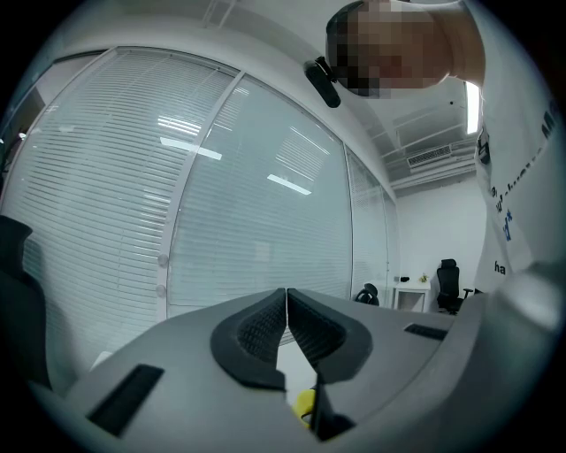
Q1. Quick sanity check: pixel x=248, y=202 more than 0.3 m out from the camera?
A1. yes

